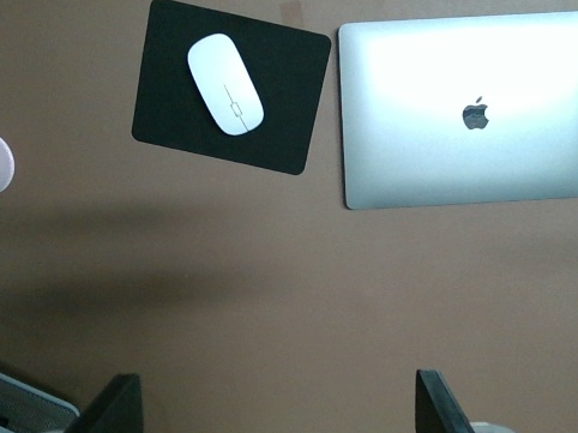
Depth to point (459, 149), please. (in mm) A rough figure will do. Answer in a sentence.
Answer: I'd say 529 millimetres.
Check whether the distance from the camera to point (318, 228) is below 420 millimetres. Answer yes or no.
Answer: No.
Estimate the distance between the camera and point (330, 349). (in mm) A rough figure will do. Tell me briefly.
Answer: Somewhere near 597 millimetres.
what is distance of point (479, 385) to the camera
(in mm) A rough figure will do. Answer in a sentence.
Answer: It's 601 millimetres away.
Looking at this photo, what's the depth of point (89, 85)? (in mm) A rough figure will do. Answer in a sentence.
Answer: I'd estimate 538 millimetres.
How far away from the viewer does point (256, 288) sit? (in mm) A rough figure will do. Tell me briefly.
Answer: About 583 millimetres from the camera.
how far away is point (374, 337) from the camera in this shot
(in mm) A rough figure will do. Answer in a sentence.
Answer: It's about 592 millimetres away.
